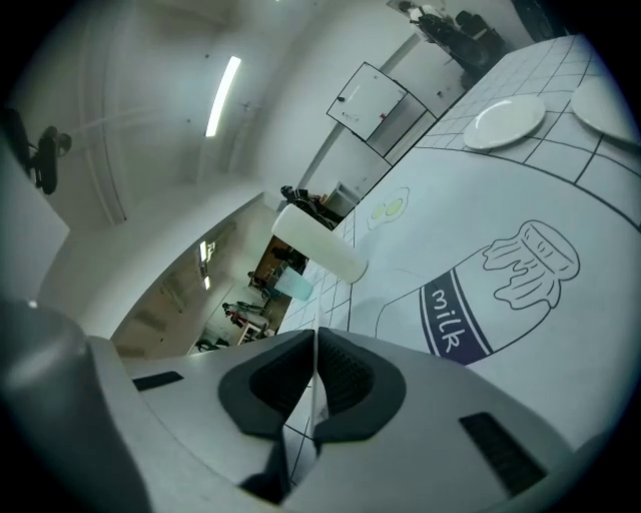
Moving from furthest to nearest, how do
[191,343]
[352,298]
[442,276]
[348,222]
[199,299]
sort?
1. [199,299]
2. [191,343]
3. [348,222]
4. [352,298]
5. [442,276]

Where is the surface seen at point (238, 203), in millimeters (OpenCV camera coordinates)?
(-1652, -1020, 2881)

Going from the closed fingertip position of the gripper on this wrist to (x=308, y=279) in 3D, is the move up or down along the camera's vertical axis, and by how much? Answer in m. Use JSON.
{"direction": "down", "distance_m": 0.045}

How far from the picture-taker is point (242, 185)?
3.222 meters

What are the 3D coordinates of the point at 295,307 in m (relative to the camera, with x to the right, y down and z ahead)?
(-0.072, 0.182, 0.483)

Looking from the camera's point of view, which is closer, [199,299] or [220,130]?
[220,130]

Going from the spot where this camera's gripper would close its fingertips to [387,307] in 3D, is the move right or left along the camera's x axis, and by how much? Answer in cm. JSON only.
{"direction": "right", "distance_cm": 9.1}

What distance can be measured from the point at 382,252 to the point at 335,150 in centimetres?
329.1

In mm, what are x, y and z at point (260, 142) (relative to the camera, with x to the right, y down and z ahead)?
(-1294, -2504, 2883)

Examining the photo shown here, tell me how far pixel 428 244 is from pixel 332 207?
3.620 metres

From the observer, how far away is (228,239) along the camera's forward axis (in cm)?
524.9

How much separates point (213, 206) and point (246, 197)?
0.800m

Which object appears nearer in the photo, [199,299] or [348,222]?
[348,222]

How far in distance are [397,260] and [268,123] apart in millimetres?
3830

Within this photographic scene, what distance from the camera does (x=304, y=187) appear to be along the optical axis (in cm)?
347.5

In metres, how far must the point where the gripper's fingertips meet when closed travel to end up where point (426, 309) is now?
0.112

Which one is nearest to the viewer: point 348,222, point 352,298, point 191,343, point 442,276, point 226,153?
point 442,276

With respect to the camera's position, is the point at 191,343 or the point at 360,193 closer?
the point at 360,193

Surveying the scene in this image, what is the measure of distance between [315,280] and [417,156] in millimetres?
462

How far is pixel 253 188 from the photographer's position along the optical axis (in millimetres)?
3380

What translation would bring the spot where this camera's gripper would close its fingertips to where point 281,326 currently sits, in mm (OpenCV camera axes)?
(-116, 200, 375)

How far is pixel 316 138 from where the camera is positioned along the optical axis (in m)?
2.641

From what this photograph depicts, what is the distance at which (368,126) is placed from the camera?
7.067ft

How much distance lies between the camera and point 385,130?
87.52 inches

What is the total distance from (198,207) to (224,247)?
3.400 m

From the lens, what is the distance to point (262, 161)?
10.436 feet

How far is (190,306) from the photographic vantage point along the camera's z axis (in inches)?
178.15
